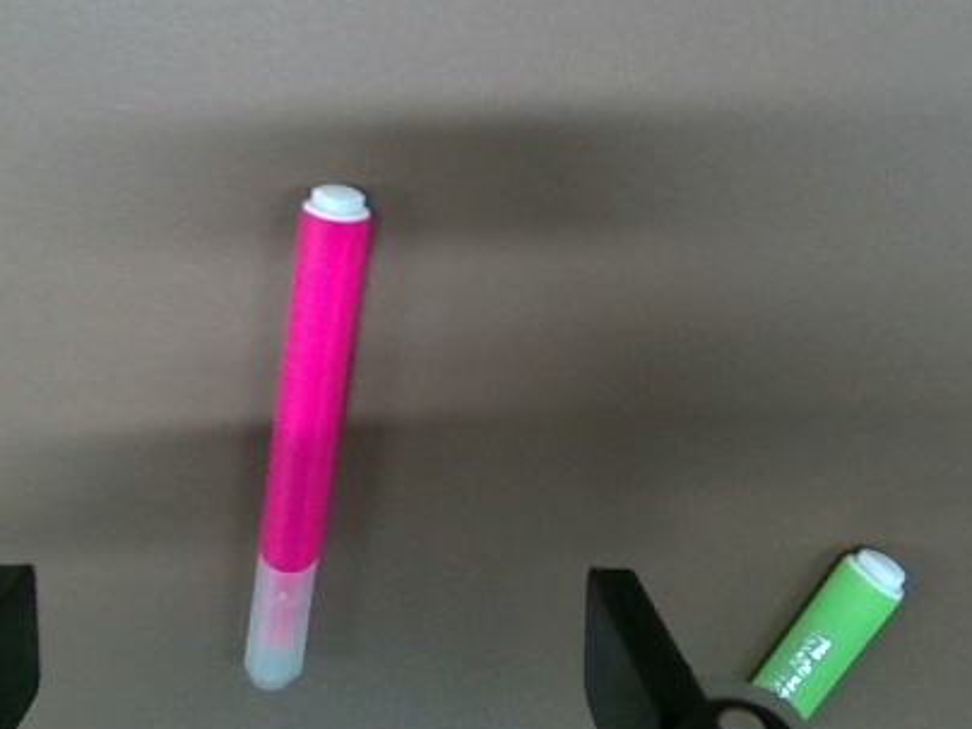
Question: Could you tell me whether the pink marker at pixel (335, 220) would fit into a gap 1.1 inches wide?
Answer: yes

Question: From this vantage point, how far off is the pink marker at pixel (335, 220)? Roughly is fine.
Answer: 21 centimeters

